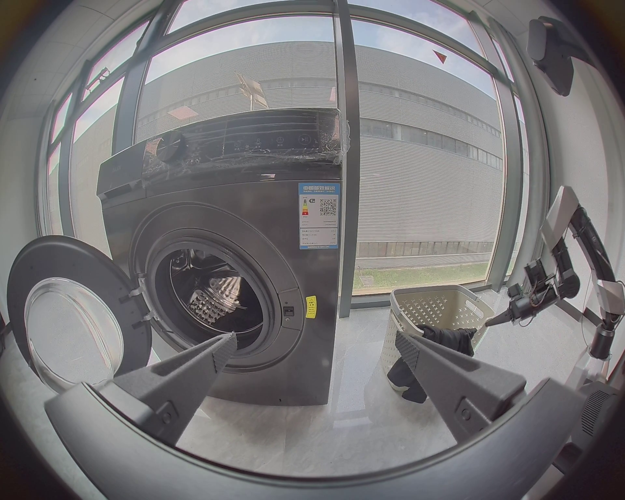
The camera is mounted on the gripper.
The point at (336, 349) or the point at (240, 184): which one is farther away from the camera? Format: JSON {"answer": "point at (336, 349)"}
Please estimate how far the point at (170, 159) lies from the point at (240, 184). I need it in cm. Format: JSON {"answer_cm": 14.8}
In this image, which is closer: the point at (438, 150) or the point at (209, 228)? Format: JSON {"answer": "point at (209, 228)"}
If I drew a straight line from the point at (438, 150) to the point at (453, 302), how long would it be, in cm? Format: JSON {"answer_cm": 88.0}
Estimate the distance from the camera to the point at (287, 192). I need it in cm. Format: JSON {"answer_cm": 26.1}
